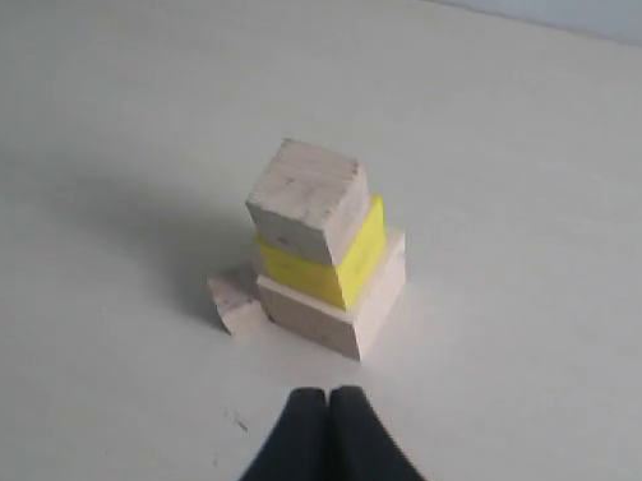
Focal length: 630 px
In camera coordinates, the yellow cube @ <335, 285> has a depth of 16 in.
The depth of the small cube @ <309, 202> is 13 in.
